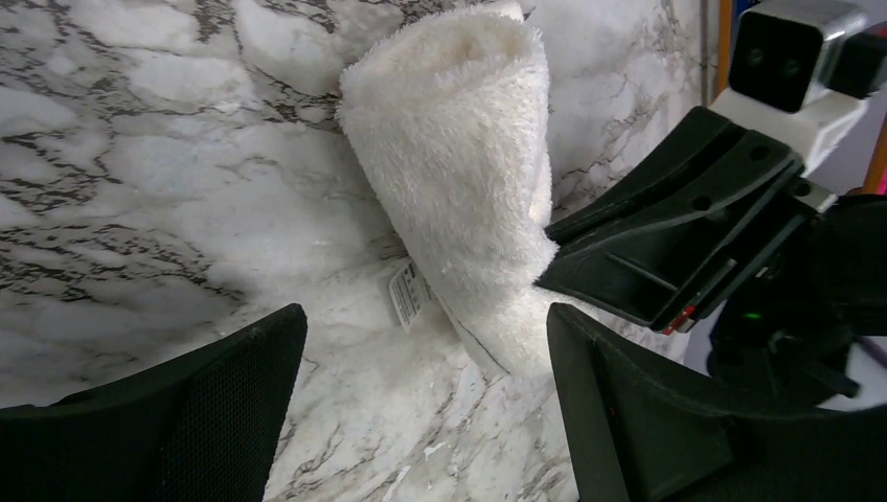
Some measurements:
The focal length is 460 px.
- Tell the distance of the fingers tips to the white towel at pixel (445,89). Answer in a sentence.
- The Euclidean distance from the gripper fingertips to the white towel at pixel (445,89) is 7 centimetres.
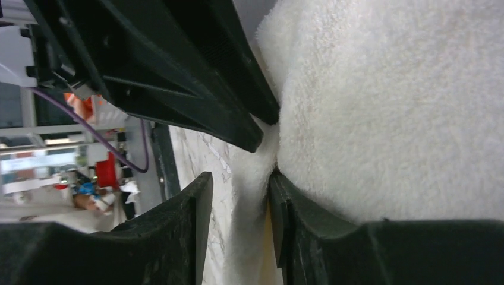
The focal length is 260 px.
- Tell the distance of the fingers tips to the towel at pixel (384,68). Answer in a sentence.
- The Euclidean distance from the gripper fingertips to the towel at pixel (384,68) is 9 centimetres.
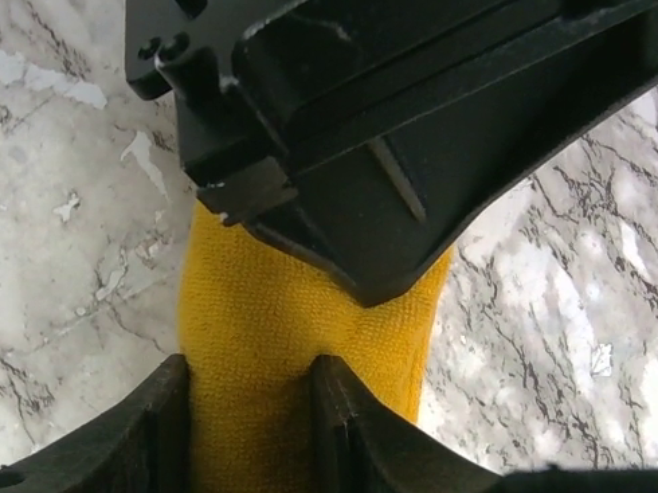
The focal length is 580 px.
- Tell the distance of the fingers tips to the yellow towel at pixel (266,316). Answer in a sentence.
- The Euclidean distance from the gripper fingertips to the yellow towel at pixel (266,316) is 2 centimetres.
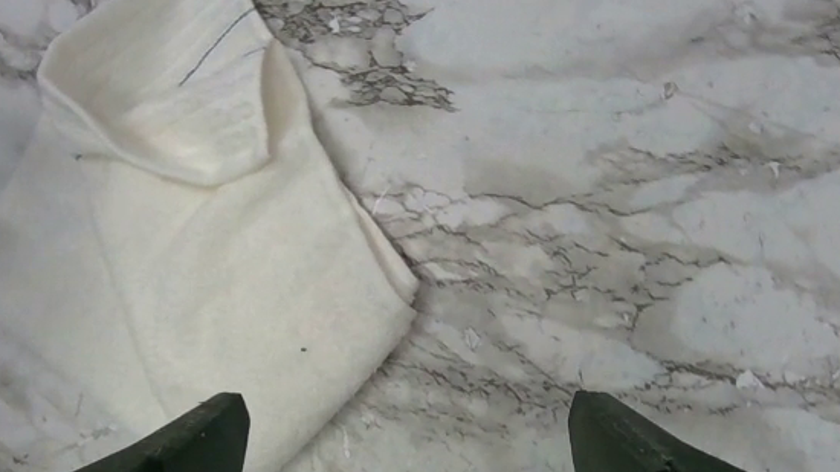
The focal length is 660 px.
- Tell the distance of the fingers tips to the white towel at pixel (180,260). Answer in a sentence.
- The Euclidean distance from the gripper fingertips to the white towel at pixel (180,260) is 28 centimetres.
